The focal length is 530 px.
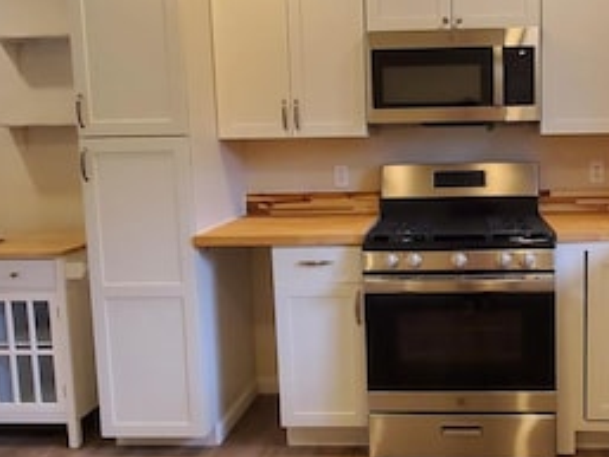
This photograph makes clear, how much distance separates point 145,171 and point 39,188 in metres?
1.13

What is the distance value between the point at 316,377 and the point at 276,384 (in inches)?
29.6

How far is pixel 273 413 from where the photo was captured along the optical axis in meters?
2.97

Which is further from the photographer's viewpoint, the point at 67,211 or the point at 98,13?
the point at 67,211

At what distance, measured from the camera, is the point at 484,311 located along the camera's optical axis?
2089mm

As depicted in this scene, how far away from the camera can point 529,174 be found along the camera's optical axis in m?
2.46

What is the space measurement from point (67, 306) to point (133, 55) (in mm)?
1189

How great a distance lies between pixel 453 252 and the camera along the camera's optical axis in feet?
6.82

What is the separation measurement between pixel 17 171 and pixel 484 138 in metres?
2.54

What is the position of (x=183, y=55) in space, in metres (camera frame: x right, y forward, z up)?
(-0.45, 2.37, 0.75)

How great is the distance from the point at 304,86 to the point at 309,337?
114cm

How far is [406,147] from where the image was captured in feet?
8.81

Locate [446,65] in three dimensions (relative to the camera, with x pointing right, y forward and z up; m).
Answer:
(0.66, 2.25, 0.75)

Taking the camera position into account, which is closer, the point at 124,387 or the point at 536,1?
the point at 536,1

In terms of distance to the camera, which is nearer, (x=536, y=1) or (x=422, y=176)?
(x=536, y=1)

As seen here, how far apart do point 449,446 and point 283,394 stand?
751 mm

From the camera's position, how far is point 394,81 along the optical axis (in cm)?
234

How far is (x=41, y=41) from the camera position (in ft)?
10.4

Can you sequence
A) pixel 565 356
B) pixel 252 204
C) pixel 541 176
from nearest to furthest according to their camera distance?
pixel 565 356 < pixel 541 176 < pixel 252 204

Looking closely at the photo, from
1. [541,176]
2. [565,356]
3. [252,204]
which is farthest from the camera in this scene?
[252,204]

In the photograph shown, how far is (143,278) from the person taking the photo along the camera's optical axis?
2616 millimetres

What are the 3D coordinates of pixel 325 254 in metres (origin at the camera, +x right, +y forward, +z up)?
(0.14, 2.35, -0.09)

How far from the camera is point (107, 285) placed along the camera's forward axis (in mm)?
2659
